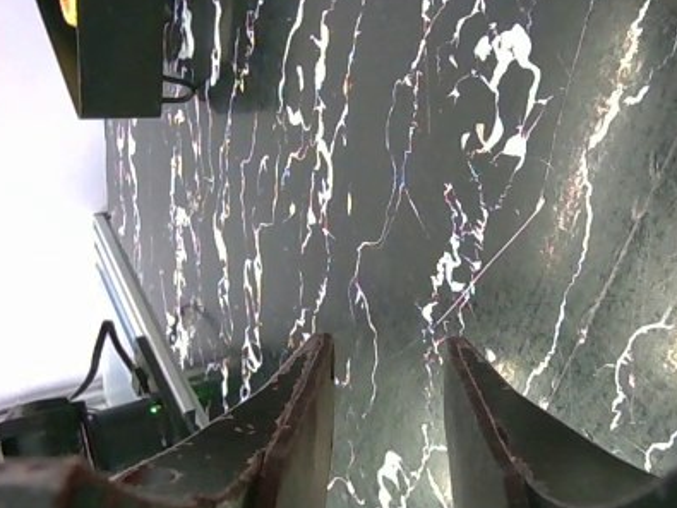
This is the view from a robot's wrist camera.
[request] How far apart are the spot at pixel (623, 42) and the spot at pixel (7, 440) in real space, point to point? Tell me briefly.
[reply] Around 22.5 inches, point to point.
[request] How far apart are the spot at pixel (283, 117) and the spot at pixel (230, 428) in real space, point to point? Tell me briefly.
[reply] Around 10.6 inches, point to point.
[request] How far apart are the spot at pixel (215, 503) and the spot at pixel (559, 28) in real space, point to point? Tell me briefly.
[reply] Around 6.7 inches, point to point.
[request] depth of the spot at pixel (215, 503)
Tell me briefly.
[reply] Close to 2.1 inches.
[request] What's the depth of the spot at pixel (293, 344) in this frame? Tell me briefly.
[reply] About 14.9 inches.
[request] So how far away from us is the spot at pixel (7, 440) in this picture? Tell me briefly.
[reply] That's 22.6 inches.
